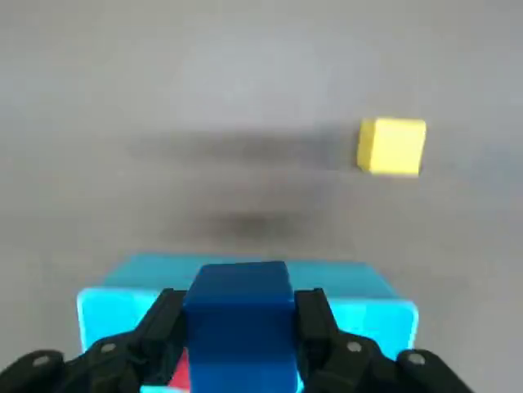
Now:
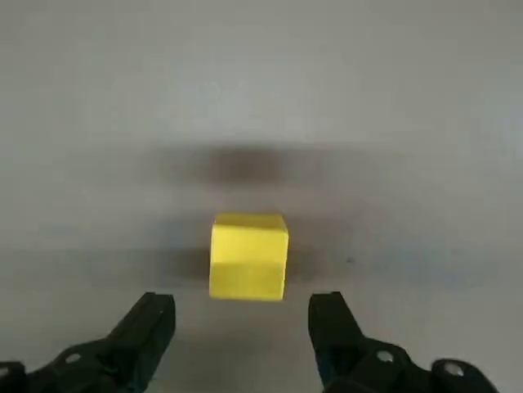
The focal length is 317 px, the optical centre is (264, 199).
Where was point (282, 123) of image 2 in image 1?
[412, 55]
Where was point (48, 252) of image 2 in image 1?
[240, 151]
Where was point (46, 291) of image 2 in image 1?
[236, 180]
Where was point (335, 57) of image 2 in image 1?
out of view
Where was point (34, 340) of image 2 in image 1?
[224, 216]
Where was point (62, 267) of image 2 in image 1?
[248, 162]
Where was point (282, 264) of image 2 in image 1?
[420, 149]
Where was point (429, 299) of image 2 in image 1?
[507, 190]
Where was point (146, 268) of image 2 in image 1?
[307, 163]
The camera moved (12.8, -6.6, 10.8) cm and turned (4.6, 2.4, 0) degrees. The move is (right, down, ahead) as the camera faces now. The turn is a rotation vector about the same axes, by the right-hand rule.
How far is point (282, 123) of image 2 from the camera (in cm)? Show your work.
Same point in image 1: (412, 55)
Lens distortion: small
With the camera's turn undone = (412, 55) rotated by (-4.6, -2.4, 0) degrees = (392, 87)
Shift in x = 392 - 282 = 110 px
Pixels from centre = 392 - 264 = 128 px
Depth = (focal length · move right - pixels from centre · move ahead) / shift = (317 · 12.8 - 128 · 10.8) / 110 = (4057.6 - 1382.4) / 110 = 2675.2 / 110 = 24.3 cm
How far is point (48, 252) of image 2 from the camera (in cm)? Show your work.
Same point in image 1: (240, 151)
Lens distortion: small
With the camera's turn undone = (240, 151) rotated by (-4.6, -2.4, 0) degrees = (227, 177)
Shift in x = 227 - 48 = 179 px
Pixels from centre = 227 - 264 = -37 px
Depth = (focal length · move right - pixels from centre · move ahead) / shift = (317 · 12.8 - (-37) · 10.8) / 179 = (4057.6 - (-399.6)) / 179 = 4457.2 / 179 = 24.9 cm
